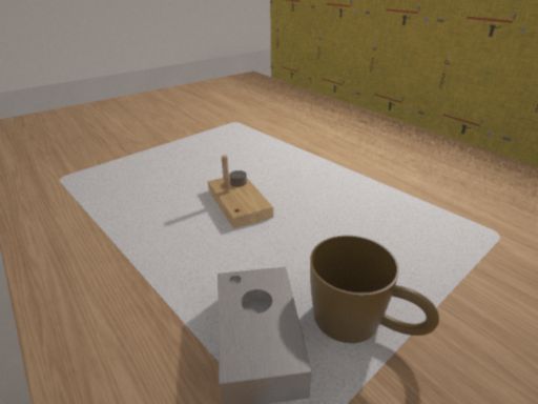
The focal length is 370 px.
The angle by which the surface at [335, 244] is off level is 87°.
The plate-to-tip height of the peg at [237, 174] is 1.4 centimetres.
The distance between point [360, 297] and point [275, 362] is 8.0 centimetres.
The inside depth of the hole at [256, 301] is 1.1 centimetres.
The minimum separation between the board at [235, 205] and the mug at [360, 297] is 14.0 centimetres.
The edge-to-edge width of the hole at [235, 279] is 1.1 centimetres.
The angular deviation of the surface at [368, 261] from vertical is 5°.
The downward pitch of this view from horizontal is 33°.
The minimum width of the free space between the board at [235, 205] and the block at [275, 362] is 11.2 centimetres.
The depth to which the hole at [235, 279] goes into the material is 0.4 centimetres.
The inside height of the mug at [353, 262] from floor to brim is 6.2 centimetres.
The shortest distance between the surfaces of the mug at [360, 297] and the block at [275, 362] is 1.6 centimetres.
